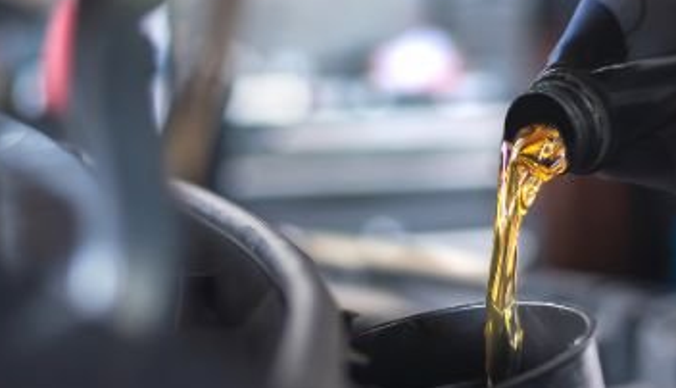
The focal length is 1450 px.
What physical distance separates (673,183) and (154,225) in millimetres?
359

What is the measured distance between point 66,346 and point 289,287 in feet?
0.45

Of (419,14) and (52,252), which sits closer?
(52,252)

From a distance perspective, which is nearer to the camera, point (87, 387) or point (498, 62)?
point (87, 387)

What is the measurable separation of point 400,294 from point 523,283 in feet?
0.52

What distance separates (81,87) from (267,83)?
469 centimetres

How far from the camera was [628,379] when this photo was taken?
5.42ft

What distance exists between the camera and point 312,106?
17.4ft

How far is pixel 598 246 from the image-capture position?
21.9ft

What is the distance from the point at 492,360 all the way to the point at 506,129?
128 millimetres

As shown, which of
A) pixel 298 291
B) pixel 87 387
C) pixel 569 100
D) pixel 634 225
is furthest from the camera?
pixel 634 225

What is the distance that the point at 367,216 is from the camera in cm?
522

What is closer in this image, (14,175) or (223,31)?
(14,175)

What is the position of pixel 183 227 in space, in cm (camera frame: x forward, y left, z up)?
(67, 7, -2)

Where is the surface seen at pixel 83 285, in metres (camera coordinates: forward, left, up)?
(0.55, 0.10, -0.03)

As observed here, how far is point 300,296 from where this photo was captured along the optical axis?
62cm

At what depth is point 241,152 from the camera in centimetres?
502

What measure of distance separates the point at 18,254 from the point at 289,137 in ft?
14.8

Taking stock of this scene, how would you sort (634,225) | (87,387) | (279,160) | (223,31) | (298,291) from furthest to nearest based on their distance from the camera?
1. (634,225)
2. (279,160)
3. (223,31)
4. (298,291)
5. (87,387)

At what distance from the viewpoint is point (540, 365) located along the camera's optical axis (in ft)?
2.27

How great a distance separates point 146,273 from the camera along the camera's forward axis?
0.56 m

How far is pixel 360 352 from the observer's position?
734 millimetres

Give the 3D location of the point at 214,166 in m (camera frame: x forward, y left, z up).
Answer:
(3.87, 0.33, 0.07)
